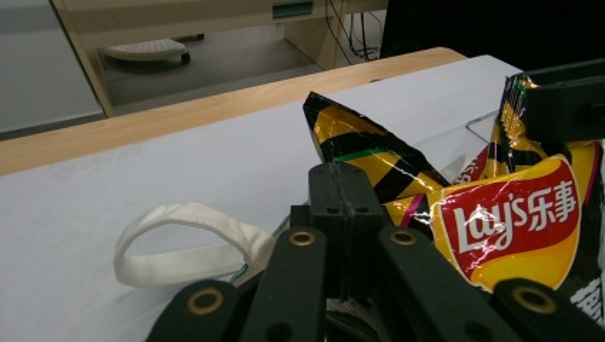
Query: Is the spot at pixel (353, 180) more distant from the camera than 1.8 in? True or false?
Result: True
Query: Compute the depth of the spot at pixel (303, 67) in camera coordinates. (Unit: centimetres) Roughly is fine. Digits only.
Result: 181
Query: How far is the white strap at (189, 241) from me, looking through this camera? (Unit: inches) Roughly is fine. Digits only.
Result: 10
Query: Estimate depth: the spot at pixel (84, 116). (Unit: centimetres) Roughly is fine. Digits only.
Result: 126
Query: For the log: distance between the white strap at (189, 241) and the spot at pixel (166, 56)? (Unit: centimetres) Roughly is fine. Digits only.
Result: 168
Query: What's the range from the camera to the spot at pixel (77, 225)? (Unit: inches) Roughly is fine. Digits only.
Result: 11
